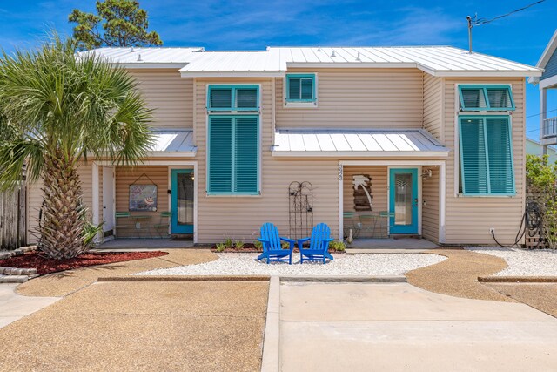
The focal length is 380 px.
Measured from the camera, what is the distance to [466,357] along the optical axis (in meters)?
4.04

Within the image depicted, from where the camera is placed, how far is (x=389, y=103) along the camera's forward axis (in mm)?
12133

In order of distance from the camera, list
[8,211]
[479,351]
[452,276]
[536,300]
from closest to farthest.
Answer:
[479,351] < [536,300] < [452,276] < [8,211]

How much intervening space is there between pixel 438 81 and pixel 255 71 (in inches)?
205

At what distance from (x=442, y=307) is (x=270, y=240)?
166 inches

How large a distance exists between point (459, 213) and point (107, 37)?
25.1 m

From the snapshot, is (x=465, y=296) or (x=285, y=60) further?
(x=285, y=60)

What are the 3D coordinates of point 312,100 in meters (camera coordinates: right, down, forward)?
(1.05, -2.67, 12.06)

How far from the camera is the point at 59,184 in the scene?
8172 mm

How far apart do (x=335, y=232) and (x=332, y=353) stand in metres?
6.72

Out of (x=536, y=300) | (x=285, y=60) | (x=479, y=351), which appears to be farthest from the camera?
(x=285, y=60)

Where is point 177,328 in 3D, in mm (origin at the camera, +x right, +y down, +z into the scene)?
(-1249, 1748, 4742)

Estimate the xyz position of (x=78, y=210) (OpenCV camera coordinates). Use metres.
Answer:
(-4.45, 0.54, 8.57)

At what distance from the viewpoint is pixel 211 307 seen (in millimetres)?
5570

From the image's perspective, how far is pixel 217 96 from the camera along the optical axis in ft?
35.1

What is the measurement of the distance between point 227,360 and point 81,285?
404 cm

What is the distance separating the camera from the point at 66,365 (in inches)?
149

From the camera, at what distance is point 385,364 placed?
390cm

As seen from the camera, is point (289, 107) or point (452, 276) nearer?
point (452, 276)

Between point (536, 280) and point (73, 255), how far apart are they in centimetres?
941

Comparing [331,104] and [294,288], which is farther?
[331,104]

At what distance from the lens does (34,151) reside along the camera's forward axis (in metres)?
8.03

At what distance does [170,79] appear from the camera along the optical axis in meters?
12.1
